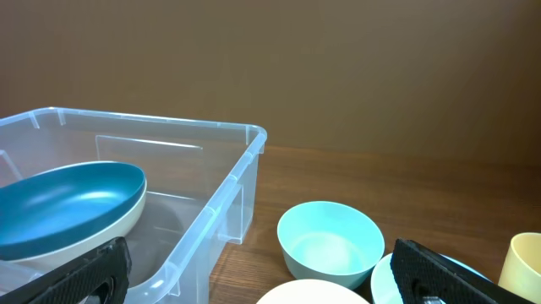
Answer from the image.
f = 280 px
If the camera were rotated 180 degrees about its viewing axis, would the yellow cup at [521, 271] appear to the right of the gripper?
No

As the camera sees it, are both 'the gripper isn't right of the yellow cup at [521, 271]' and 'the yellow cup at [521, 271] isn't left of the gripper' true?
Yes

